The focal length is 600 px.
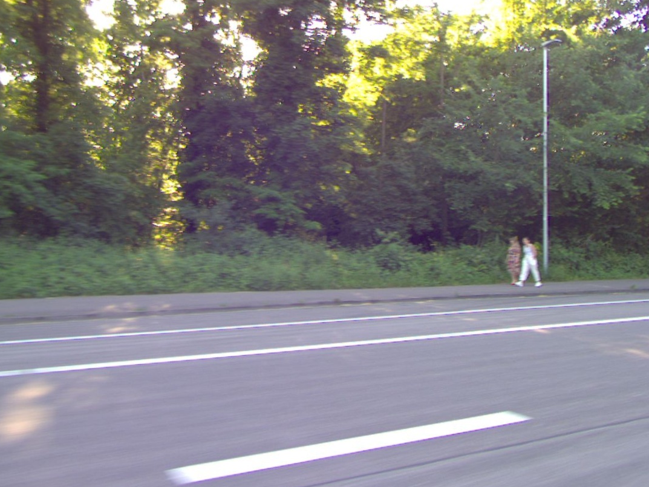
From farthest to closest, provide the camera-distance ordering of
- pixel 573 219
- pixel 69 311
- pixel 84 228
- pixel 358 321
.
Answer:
pixel 573 219
pixel 84 228
pixel 69 311
pixel 358 321

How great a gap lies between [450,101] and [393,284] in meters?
12.3

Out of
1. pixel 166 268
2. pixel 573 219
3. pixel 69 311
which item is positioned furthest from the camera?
pixel 573 219

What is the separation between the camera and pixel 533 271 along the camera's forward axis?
20730 millimetres

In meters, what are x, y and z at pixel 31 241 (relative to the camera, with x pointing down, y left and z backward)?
(-0.06, 9.05, -17.59)

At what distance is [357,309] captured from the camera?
13047 mm

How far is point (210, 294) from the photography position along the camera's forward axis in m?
14.9

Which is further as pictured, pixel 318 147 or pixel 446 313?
pixel 318 147

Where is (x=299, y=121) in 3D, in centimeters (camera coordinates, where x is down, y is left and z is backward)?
(-411, 91, -2087)

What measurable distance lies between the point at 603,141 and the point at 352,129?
9281 millimetres

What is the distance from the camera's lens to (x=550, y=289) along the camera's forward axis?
18937 mm

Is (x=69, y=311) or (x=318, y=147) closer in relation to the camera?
(x=69, y=311)

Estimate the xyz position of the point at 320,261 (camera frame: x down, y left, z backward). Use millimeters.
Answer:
(569, 155, -19537)

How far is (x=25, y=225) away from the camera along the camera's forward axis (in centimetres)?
1999

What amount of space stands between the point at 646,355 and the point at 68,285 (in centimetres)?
1258

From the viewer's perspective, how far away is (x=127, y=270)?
16.3m

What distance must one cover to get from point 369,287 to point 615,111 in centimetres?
1348

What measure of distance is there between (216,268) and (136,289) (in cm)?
261

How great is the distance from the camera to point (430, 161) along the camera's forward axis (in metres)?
23.6

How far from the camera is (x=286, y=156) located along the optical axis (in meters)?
21.4

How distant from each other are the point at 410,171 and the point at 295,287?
835 cm

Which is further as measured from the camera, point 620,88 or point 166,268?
point 620,88

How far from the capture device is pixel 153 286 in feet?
51.8
